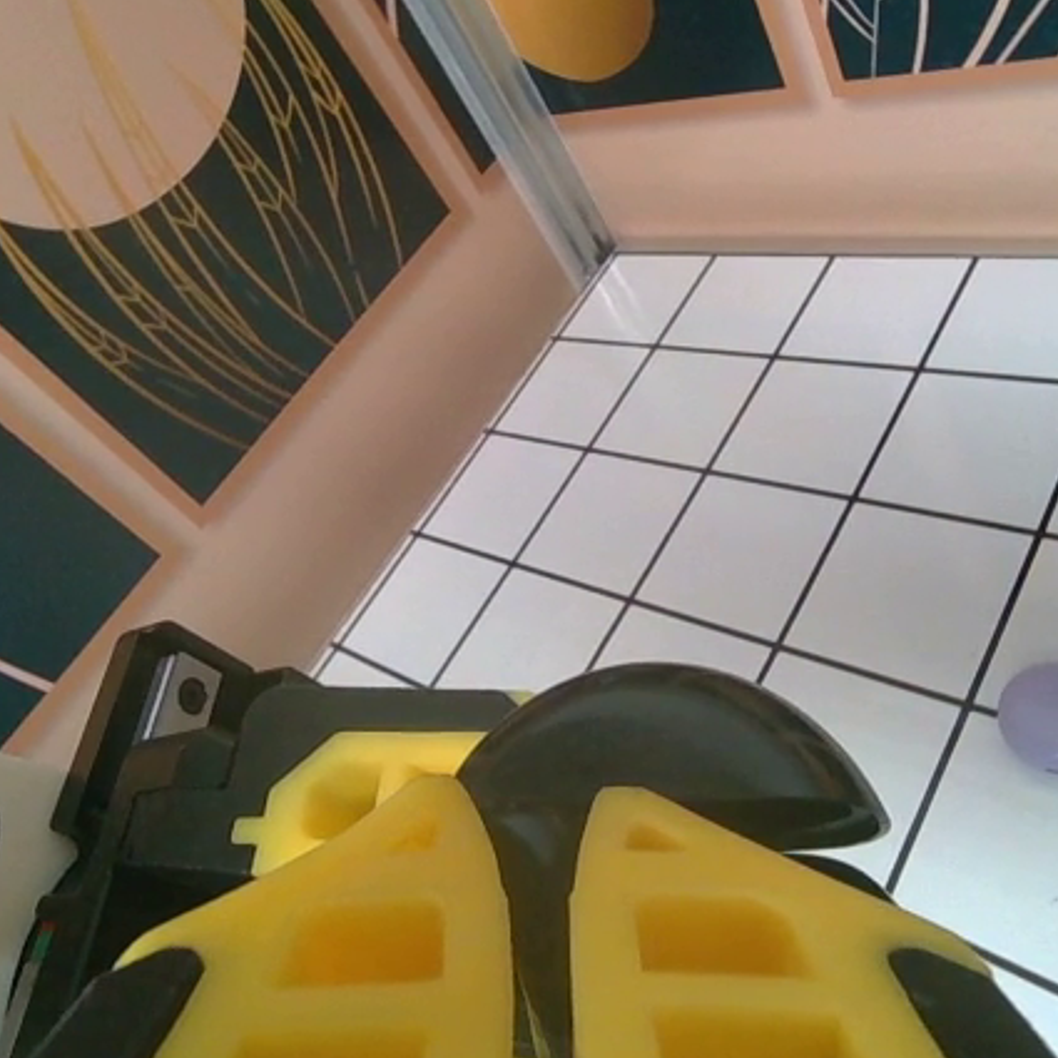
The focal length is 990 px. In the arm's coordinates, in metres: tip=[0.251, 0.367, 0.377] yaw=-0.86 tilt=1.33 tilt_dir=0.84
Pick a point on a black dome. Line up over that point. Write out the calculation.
Black dome: pixel (680, 760)
Where the gripper would land: below the image
Error right in the image ≈ 0.013 m
Error up in the image ≈ 0.009 m
Image right, in the arm's axes = (cos(yaw), sin(yaw)) = (cos(-0.86), sin(-0.86)) = (0.652, -0.758)
Image up, in the arm's axes = (-sin(yaw), cos(yaw)) = (0.758, 0.652)
Move = error right × image right + error up × image up = 0.013 × (0.652, -0.758) + 0.009 × (0.758, 0.652) = (0.015, -0.004) m
New position = tip + move = (0.251, 0.367) + (0.015, -0.004) = (0.266, 0.363) m
Length of the move = √(0.015² + (-0.004)²) = 0.016 m
Lined up already (within 0.02 m)? 0.016 < 0.02, so yes
